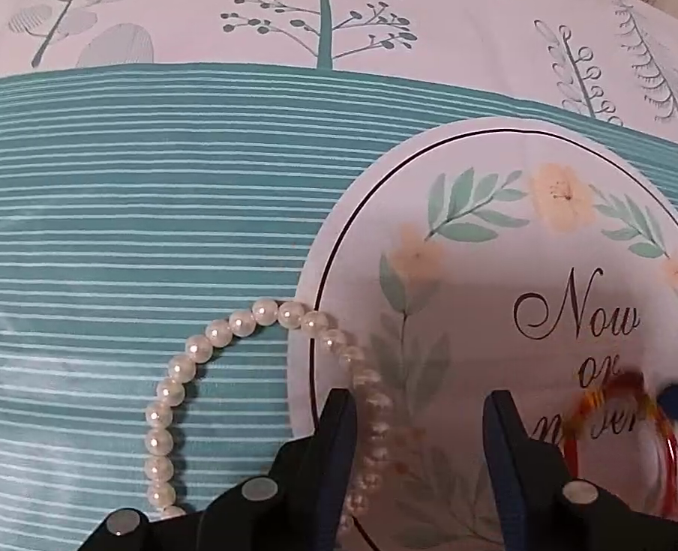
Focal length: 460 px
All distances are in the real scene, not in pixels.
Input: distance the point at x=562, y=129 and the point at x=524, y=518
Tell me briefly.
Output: Best guess: 167 millimeters.
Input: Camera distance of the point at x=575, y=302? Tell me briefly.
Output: Around 151 millimeters.
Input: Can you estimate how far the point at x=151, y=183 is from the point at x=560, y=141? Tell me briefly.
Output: My estimate is 162 millimeters.
